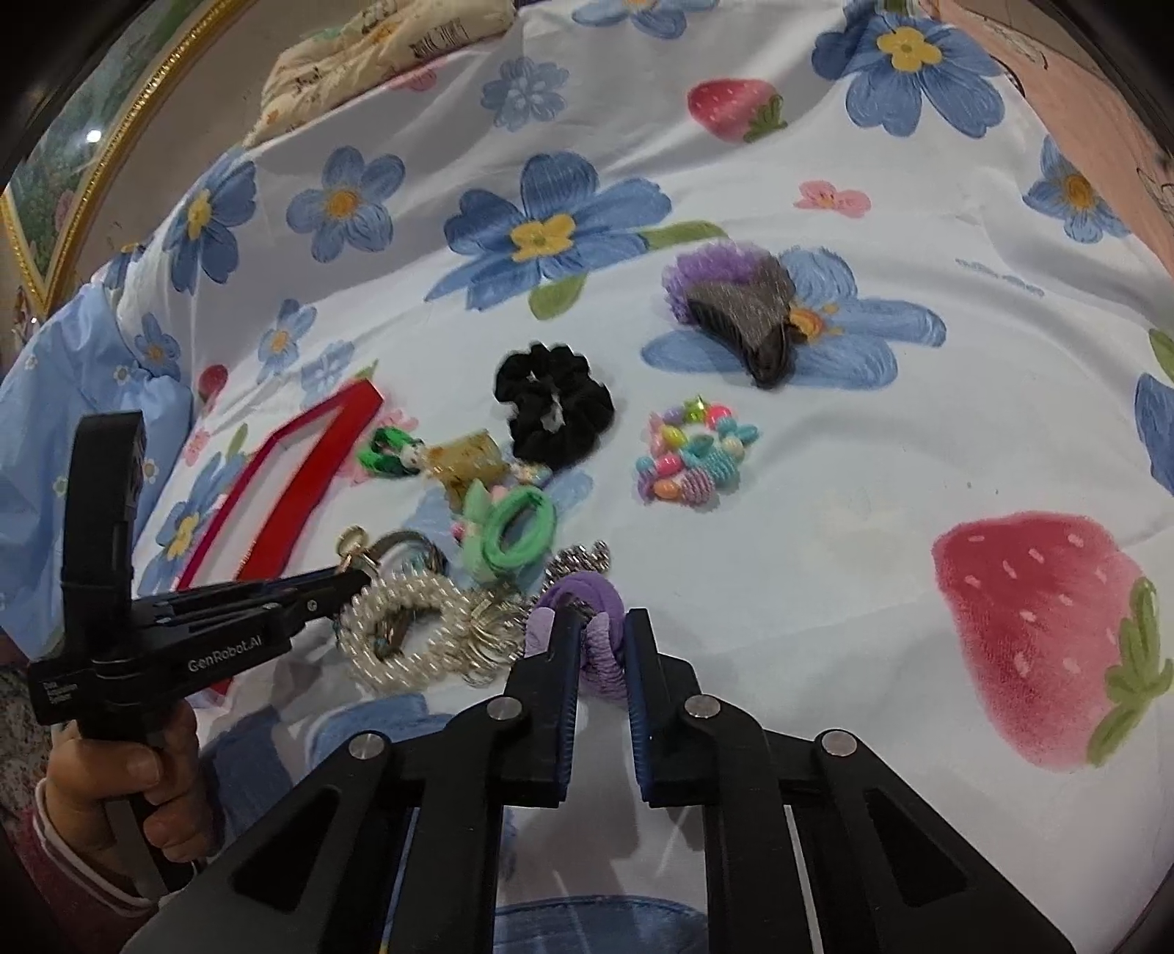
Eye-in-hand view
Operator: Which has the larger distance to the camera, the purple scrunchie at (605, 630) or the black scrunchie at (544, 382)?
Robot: the black scrunchie
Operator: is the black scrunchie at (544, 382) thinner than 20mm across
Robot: nope
